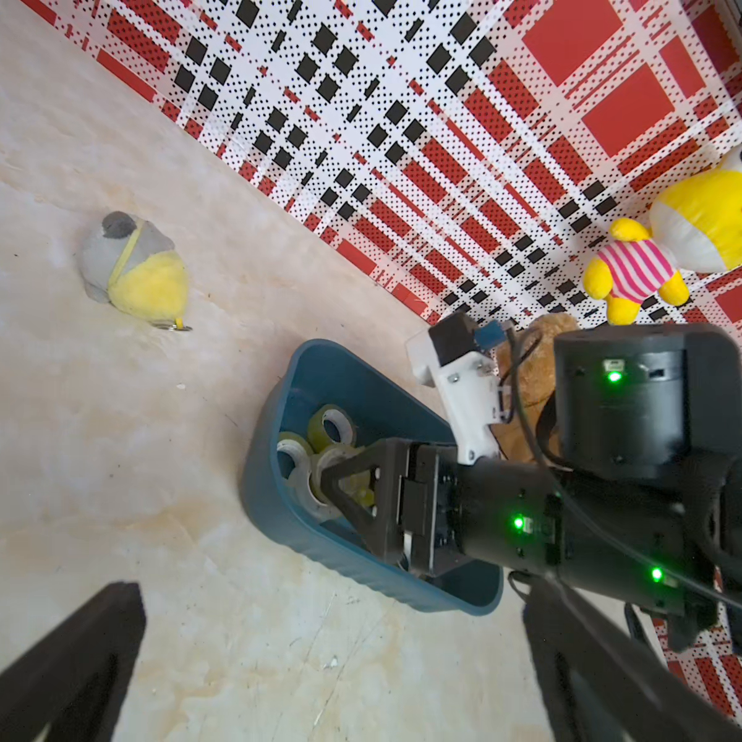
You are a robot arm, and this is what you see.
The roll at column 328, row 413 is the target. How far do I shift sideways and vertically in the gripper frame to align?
Left 0.3 centimeters, down 12.7 centimeters.
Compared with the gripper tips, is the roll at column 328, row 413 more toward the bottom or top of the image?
Top.
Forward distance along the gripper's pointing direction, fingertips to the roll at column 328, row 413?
27.1 centimeters.
